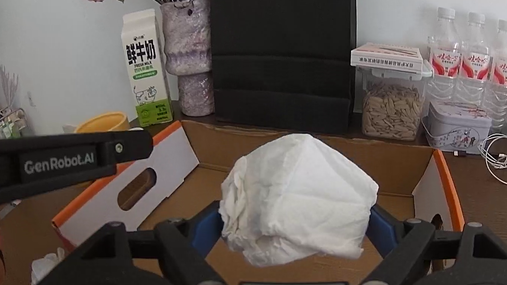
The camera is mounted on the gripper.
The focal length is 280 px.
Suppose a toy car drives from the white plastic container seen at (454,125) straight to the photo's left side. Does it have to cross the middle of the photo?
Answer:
yes
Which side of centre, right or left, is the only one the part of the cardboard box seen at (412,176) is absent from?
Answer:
left
